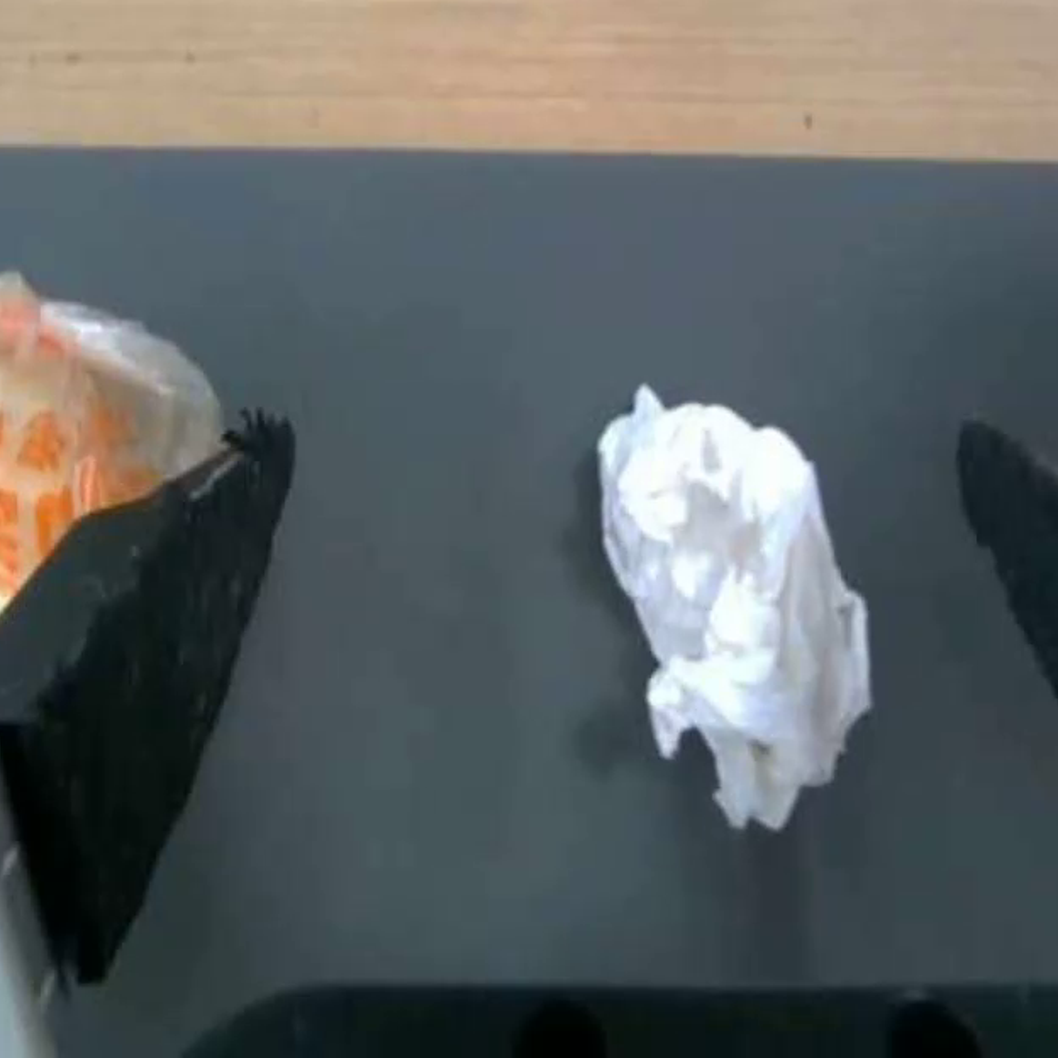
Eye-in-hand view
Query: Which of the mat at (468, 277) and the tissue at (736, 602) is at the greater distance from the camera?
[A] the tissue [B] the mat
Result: B
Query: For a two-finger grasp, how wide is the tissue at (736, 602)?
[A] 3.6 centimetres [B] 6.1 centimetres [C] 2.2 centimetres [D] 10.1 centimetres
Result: A
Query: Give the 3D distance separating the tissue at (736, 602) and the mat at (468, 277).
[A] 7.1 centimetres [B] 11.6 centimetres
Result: B
